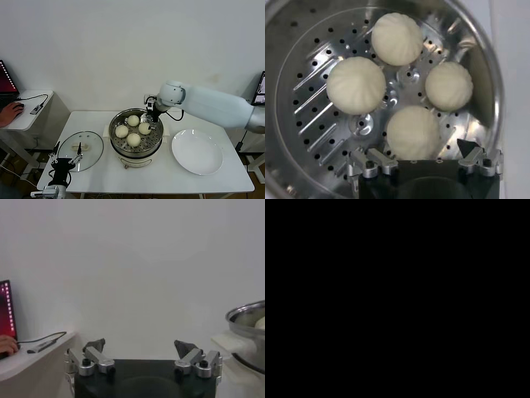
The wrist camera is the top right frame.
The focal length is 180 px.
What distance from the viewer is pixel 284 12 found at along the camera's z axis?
20.3 cm

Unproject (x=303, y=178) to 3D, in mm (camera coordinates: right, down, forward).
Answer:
(-111, 93, 217)

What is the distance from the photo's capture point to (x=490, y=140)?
0.211 metres

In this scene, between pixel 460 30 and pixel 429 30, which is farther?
pixel 429 30

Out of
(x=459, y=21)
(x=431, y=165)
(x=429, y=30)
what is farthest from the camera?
(x=429, y=30)

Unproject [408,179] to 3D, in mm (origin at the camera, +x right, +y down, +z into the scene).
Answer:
(9, 63, 139)

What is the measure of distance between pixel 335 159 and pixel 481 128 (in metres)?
0.201

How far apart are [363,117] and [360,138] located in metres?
0.030

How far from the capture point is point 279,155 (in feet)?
0.711

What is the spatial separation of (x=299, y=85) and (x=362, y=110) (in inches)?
3.66

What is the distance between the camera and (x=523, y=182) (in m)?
0.387

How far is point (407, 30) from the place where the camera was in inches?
9.45

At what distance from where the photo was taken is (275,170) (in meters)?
0.184

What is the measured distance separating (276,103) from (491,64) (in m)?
0.282

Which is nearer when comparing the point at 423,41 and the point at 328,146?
the point at 328,146

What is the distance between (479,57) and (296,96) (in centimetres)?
25.6

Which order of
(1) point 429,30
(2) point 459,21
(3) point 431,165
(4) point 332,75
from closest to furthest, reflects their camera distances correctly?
(3) point 431,165 < (4) point 332,75 < (2) point 459,21 < (1) point 429,30

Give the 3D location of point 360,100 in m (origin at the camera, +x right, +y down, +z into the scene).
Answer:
(-0.044, 0.001, 0.223)

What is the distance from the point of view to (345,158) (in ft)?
0.794

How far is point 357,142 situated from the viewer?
25.0 cm

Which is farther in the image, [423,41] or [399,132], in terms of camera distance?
[423,41]

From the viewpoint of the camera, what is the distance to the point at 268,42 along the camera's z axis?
204 millimetres
